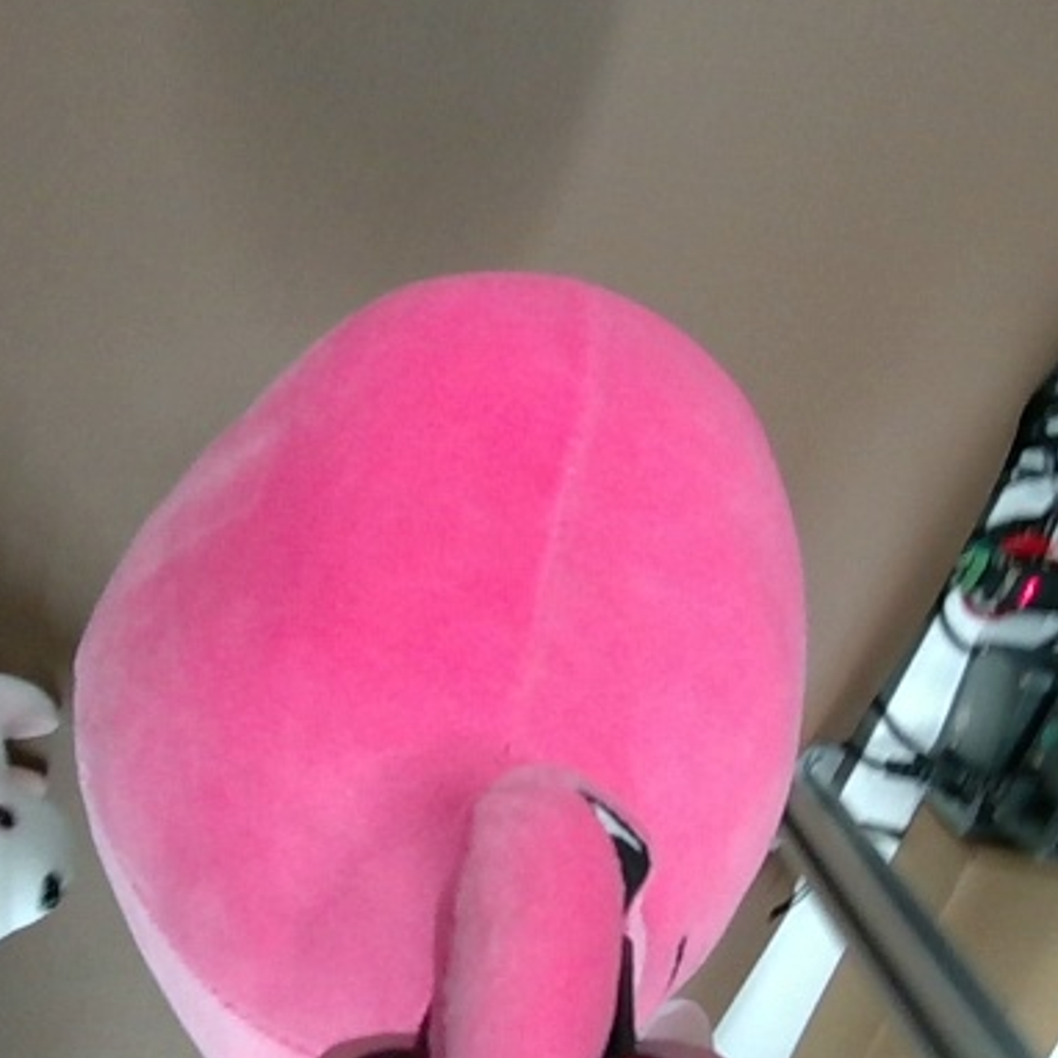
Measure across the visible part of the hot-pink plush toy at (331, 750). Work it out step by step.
True size ~ 11.8 cm
Edges: (76, 692), (764, 849)
Size in the image = sqrt((764 - 76)**2 + (849 - 692)**2) = 706 px
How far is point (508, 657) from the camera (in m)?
0.161
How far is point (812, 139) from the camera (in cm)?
53.0
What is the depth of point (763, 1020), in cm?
81.9
